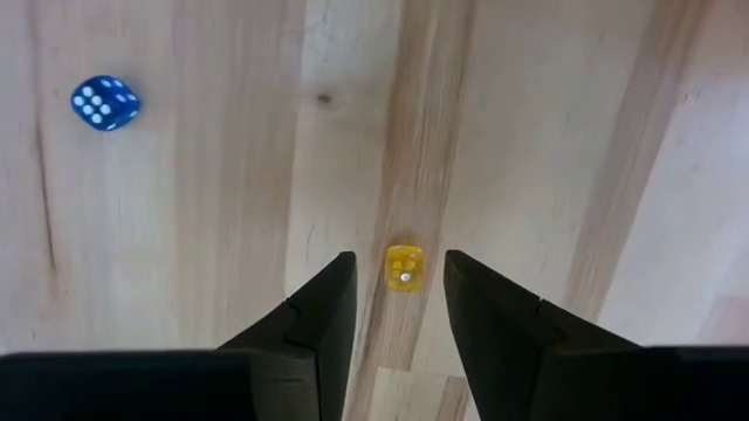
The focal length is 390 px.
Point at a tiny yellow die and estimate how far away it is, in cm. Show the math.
Location: (404, 266)
Opposite edges: (404, 244), (404, 291)
Apparent size = 291 − 244 = 47 px
True size ≈ 1.9 cm
Depth = focal length × true size / apparent size = 390 × 1.9 / 47 = 15.8 cm
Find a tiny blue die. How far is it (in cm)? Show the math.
Location: (107, 101)
Opposite edges: (86, 121), (125, 83)
Apparent size = √((125 − 86)² + (121 − 83)²) = 54 px
True size ≈ 1.8 cm
Depth = focal length × true size / apparent size = 390 × 1.8 / 54 = 13.0 cm
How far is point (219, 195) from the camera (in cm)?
14.5
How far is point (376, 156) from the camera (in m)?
0.14
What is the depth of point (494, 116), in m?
0.13
